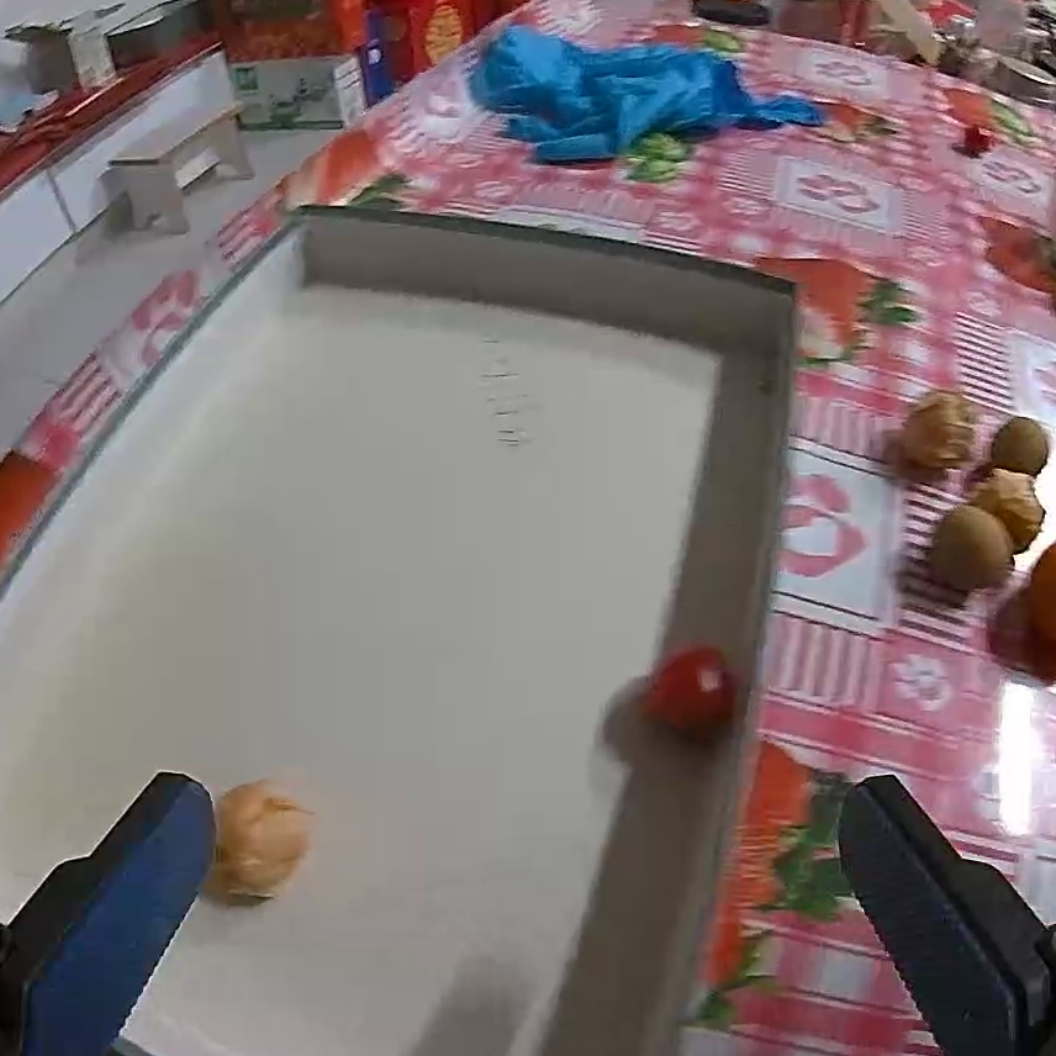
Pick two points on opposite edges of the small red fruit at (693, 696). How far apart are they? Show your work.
Physical span ≈ 2.3 cm
Endpoints: (665, 729), (725, 659)
Span in pixels = √((725 - 665)² + (729 - 659)²) = 92 px
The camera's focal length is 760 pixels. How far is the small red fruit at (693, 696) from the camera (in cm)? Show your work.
Distance = focal length × physical span / span in pixels = 760 × 2.3 / 92 = 19.0 cm
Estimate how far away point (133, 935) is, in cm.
7.9
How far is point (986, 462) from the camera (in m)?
0.25
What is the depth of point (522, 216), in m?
0.34
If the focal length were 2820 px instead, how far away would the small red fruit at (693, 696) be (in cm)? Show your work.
Distance = focal length × physical span / span in pixels = 2820 × 2.3 / 92 = 70.5 cm
